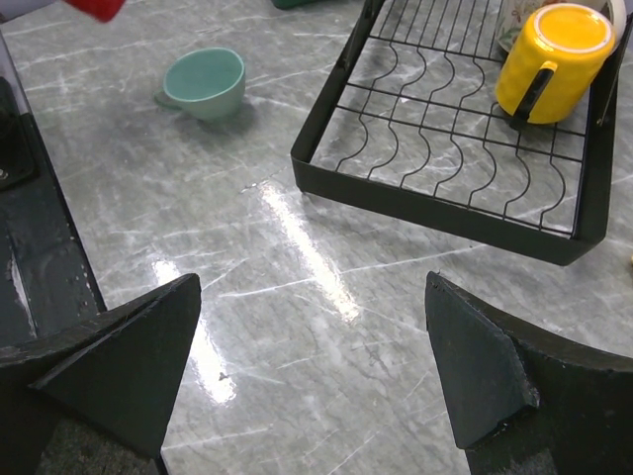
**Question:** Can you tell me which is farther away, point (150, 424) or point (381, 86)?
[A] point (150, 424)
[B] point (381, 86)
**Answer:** [B] point (381, 86)

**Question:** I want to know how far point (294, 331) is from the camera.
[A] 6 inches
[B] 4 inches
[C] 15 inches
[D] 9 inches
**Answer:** [C] 15 inches

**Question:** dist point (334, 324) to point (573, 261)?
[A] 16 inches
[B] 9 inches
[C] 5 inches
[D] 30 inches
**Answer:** [B] 9 inches

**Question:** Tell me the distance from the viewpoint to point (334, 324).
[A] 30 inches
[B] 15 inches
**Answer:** [B] 15 inches

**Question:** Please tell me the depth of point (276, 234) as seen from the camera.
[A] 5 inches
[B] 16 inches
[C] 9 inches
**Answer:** [B] 16 inches

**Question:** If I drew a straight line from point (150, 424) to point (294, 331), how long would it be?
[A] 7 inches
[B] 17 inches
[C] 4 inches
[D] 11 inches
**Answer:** [D] 11 inches

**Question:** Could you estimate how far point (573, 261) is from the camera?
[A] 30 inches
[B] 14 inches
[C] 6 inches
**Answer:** [B] 14 inches

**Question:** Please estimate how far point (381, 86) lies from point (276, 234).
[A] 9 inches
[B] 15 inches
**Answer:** [A] 9 inches

